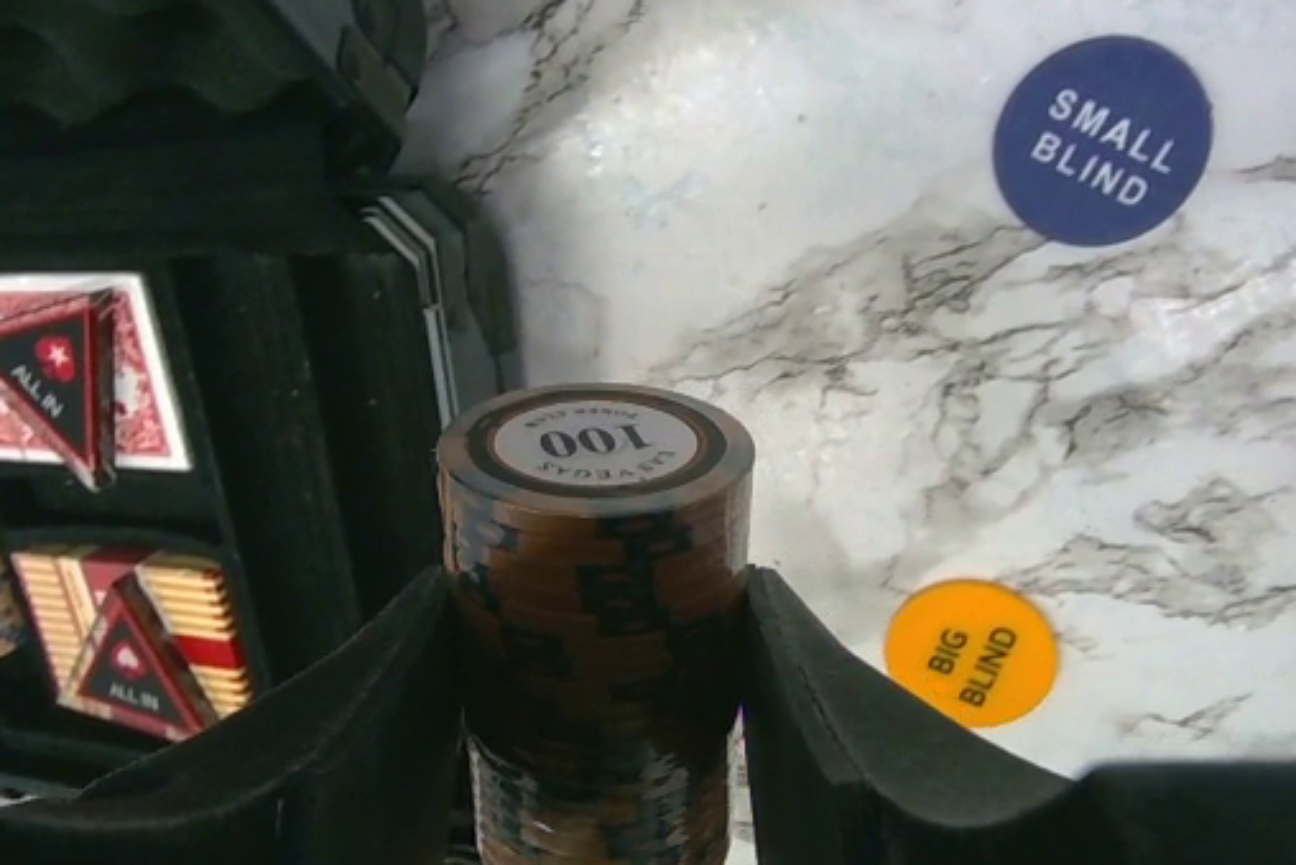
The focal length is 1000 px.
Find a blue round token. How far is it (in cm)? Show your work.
Pixel: (1105, 131)
Endpoints: (996, 141), (1210, 141)
Apparent size = 1210 - 996 = 214 px
Actual size ≈ 4.7 cm
Distance = focal length * actual size / apparent size = 1000 * 4.7 / 214 = 22.0 cm
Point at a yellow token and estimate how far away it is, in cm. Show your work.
Pixel: (968, 644)
Endpoints: (899, 613), (1050, 688)
Apparent size = sqrt((1050 - 899)^2 + (688 - 613)^2) = 169 px
Actual size ≈ 4.9 cm
Distance = focal length * actual size / apparent size = 1000 * 4.9 / 169 = 29.0 cm
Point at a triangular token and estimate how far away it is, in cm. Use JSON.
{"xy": [44, 361], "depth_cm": 31.4}
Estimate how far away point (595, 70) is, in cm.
26.5
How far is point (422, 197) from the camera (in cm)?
25.1
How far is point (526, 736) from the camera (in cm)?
12.9
